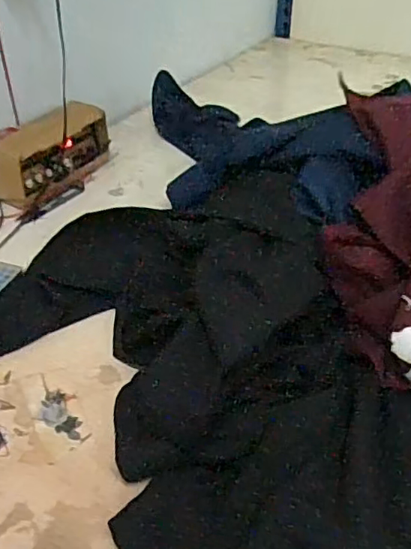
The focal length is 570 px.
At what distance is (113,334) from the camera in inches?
22.77

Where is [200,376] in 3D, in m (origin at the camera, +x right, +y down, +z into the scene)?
(-0.004, 0.090, 0.500)

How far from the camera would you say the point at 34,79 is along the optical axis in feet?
2.694

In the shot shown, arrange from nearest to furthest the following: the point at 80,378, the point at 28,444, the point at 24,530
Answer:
the point at 24,530 → the point at 28,444 → the point at 80,378

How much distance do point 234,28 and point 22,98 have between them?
570 millimetres

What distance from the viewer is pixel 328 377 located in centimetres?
49.1

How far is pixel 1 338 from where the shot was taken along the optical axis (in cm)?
58.3

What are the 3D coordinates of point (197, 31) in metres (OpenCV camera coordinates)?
(-0.017, -0.445, 1.127)

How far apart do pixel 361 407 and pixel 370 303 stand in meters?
0.099

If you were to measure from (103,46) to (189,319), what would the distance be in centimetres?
58.2

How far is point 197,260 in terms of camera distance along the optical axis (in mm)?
605

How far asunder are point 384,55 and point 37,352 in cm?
98.9

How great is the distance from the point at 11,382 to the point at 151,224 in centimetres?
24.6

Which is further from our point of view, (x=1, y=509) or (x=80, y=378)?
(x=80, y=378)

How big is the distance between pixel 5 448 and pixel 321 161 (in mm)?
432

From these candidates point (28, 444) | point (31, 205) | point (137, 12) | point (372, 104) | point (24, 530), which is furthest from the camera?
point (137, 12)

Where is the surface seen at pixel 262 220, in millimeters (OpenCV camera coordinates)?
(58, -54, 611)

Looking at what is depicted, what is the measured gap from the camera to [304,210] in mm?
603

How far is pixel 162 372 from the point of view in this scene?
0.514 metres

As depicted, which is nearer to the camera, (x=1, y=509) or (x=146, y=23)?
(x=1, y=509)

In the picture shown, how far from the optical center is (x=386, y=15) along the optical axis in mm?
1192

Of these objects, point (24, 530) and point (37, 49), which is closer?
point (24, 530)

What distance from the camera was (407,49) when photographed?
1212mm
